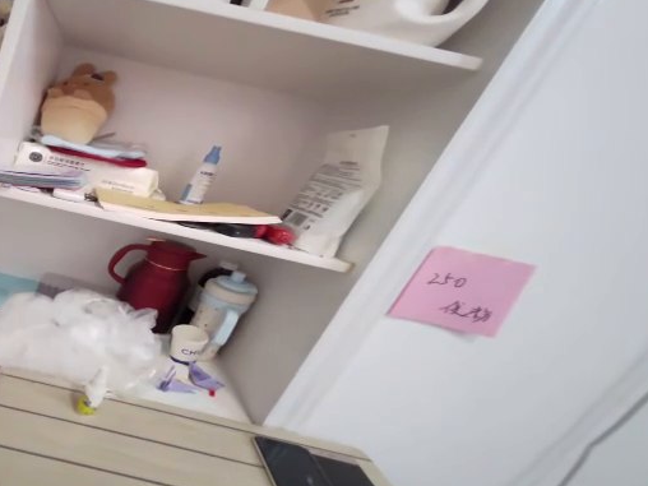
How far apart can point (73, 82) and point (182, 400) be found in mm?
758

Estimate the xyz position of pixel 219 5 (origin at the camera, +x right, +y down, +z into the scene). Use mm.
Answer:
(-95, -366, 465)

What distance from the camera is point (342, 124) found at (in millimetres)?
860

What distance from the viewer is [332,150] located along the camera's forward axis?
76.8 centimetres

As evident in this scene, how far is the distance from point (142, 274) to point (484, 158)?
573 millimetres

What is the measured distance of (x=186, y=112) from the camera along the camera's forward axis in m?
0.816

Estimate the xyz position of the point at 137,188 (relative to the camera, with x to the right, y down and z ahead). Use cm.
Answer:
(-29.3, -12.7, 69.6)

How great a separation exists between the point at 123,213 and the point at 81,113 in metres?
0.303

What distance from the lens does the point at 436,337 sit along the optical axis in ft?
2.516

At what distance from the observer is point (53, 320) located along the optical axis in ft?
2.006

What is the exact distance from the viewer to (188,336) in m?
0.800

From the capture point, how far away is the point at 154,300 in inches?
31.33

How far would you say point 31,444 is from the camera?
1.342 ft

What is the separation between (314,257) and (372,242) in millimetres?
99

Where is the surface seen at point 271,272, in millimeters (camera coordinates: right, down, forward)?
(-90, 81, 902)

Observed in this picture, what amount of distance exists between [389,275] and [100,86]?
23.71 inches

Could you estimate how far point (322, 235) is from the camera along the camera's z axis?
2.211 ft
